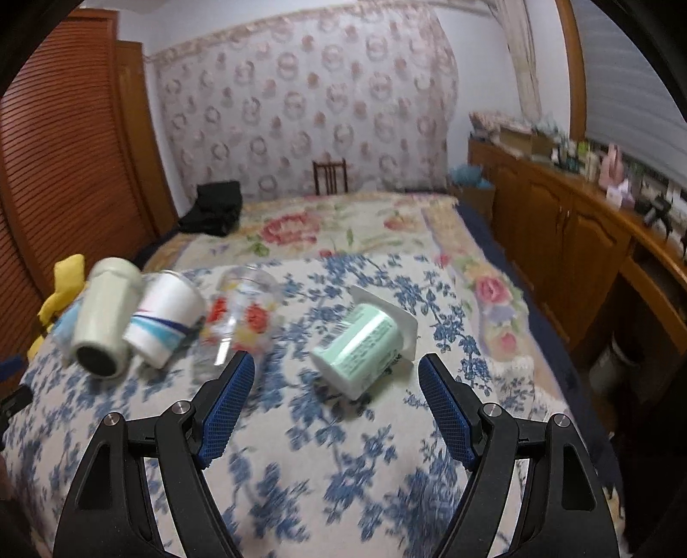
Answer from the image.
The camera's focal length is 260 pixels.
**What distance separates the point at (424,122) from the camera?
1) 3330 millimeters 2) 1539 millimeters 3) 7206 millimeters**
2

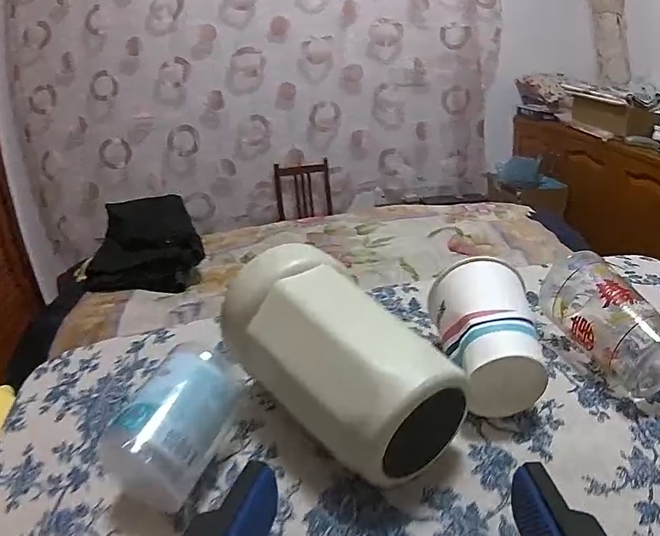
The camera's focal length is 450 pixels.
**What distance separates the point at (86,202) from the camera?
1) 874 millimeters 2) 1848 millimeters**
2

